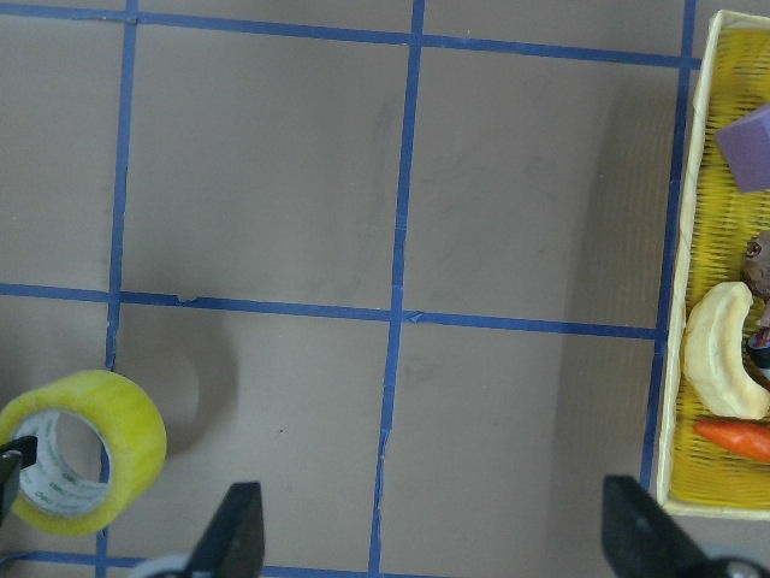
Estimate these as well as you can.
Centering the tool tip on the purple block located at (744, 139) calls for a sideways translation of 0.269 m right.
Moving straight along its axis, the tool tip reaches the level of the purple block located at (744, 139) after 0.302 m.
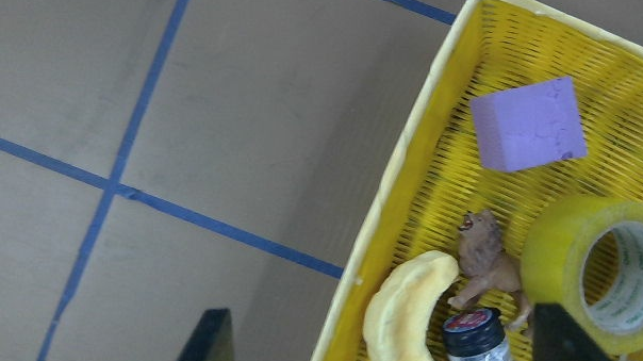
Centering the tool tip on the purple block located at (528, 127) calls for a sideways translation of 0.118 m right.
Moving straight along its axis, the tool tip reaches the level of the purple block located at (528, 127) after 0.198 m.
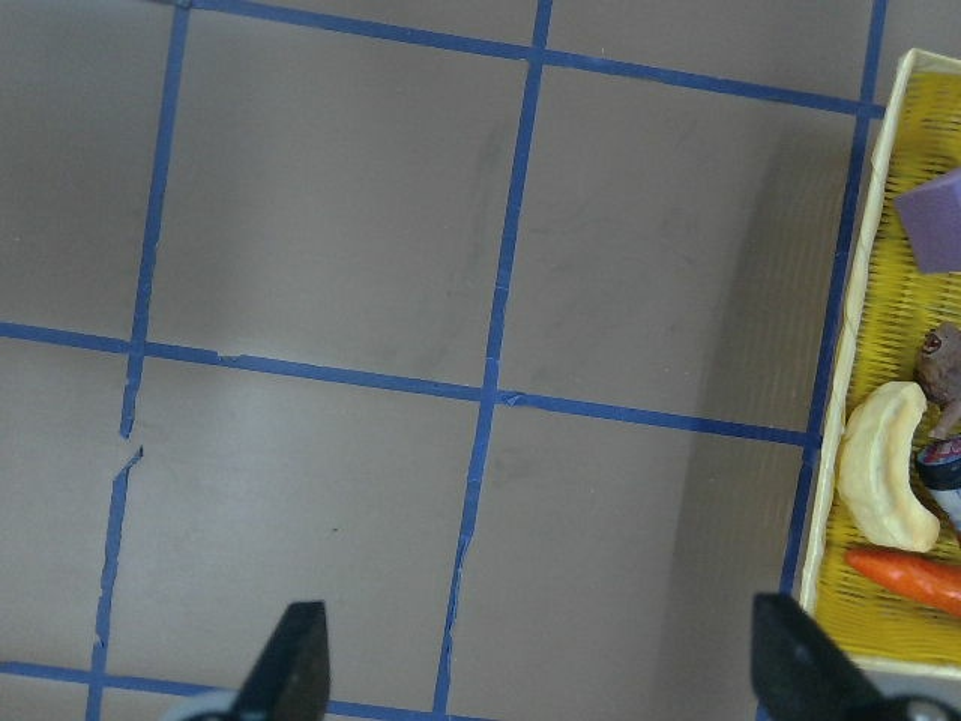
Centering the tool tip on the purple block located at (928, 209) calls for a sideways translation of 0.275 m right.
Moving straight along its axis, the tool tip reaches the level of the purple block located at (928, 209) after 0.310 m.
